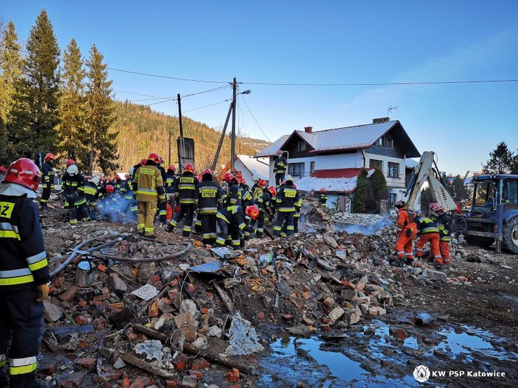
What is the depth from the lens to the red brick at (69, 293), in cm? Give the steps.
Edges: (61, 300), (78, 286)
True span across the line of sight ≈ 32.8 cm
Apparent span = √((78 - 61)² + (300 - 286)²) = 22 px
Focal length ≈ 330 px
Depth = focal length × true span / apparent span = 330 × 32.8 / 22 = 492.0 cm
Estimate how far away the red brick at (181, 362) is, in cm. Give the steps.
Edges: (180, 354), (180, 370)
True span across the line of sight ≈ 20.1 cm
Apparent span = 370 - 354 = 16 px
Depth = focal length × true span / apparent span = 330 × 20.1 / 16 = 414.6 cm
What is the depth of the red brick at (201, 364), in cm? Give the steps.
Edges: (190, 367), (209, 363)
True span across the line of sight ≈ 24.2 cm
Apparent span = √((209 - 190)² + (367 - 363)²) = 19 px
Depth = focal length × true span / apparent span = 330 × 24.2 / 19 = 420.3 cm
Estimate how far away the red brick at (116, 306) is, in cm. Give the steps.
Edges: (108, 306), (124, 305)
True span across the line of sight ≈ 23.9 cm
Apparent span = √((124 - 108)² + (306 - 305)²) = 16 px
Depth = focal length × true span / apparent span = 330 × 23.9 / 16 = 492.9 cm
